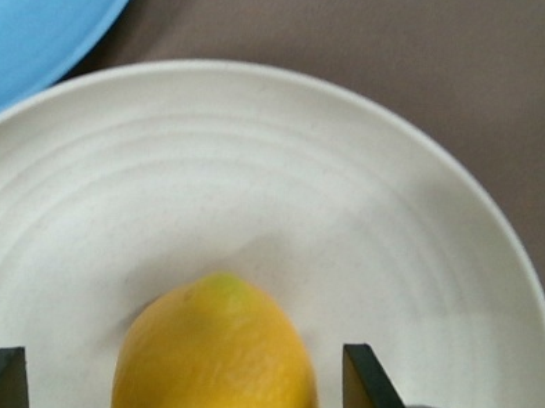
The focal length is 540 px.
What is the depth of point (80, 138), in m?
0.16
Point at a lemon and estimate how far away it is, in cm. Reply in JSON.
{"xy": [217, 385], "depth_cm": 13.3}
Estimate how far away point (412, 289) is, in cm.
17.0
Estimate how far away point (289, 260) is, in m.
0.17
